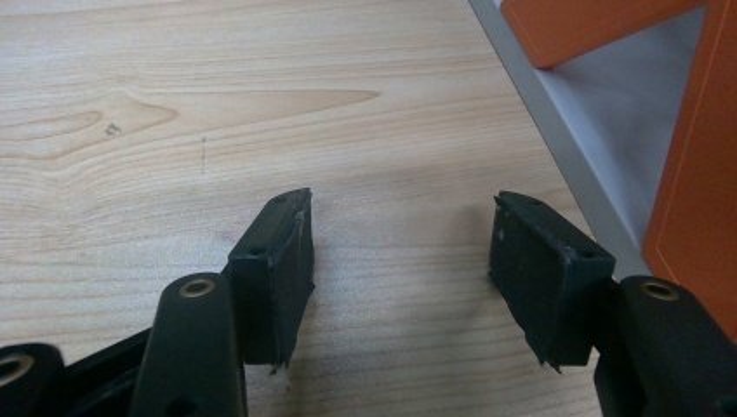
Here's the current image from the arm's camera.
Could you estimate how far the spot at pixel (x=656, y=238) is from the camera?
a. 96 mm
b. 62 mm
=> a
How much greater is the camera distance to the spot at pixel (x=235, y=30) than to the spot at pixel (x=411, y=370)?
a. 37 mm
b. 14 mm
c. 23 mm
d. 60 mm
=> d
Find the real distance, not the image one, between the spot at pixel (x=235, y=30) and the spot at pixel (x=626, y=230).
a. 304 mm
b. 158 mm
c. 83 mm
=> b
